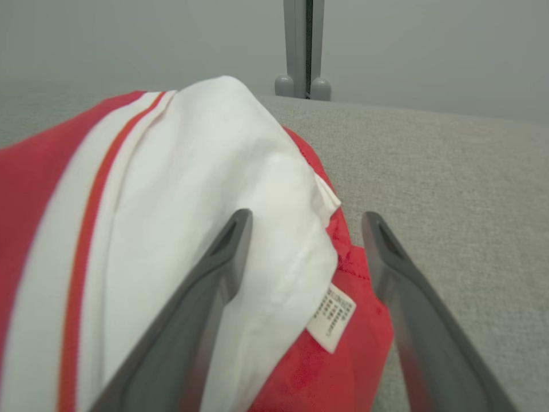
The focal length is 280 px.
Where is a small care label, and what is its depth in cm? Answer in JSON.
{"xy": [331, 316], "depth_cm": 11.5}
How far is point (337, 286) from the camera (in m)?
0.127
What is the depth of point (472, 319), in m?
0.131
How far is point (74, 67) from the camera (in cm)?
57.6
